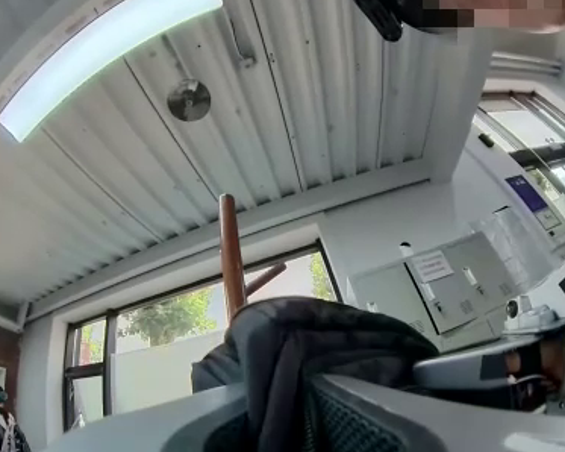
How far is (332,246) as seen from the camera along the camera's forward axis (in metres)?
1.947

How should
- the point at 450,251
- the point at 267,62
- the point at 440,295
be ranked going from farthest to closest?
the point at 267,62 > the point at 450,251 > the point at 440,295

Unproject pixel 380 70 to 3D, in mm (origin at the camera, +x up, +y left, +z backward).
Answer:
(1134, -668, -1433)

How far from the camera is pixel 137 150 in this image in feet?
4.992

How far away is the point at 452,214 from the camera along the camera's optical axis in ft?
6.060

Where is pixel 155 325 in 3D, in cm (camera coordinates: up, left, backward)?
(-108.4, 148.0, -229.5)

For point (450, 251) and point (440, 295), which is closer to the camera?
point (440, 295)

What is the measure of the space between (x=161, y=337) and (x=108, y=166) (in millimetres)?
1796

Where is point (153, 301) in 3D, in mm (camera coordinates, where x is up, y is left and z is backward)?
(-843, 1547, -2450)

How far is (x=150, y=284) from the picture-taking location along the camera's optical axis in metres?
2.272

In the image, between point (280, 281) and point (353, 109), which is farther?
point (280, 281)

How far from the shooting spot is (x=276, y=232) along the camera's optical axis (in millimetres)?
2143

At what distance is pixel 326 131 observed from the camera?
177.3 centimetres

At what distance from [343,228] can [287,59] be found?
1395mm

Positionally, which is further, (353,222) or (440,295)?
(353,222)

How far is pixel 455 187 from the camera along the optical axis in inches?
79.00

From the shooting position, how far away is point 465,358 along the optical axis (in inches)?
5.27

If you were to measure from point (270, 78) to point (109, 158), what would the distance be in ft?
4.107

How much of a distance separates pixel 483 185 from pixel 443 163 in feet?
2.061

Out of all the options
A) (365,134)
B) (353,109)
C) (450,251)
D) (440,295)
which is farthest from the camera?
(365,134)

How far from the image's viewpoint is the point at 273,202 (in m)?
2.226

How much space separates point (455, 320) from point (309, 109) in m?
1.643

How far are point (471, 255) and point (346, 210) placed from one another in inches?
47.95
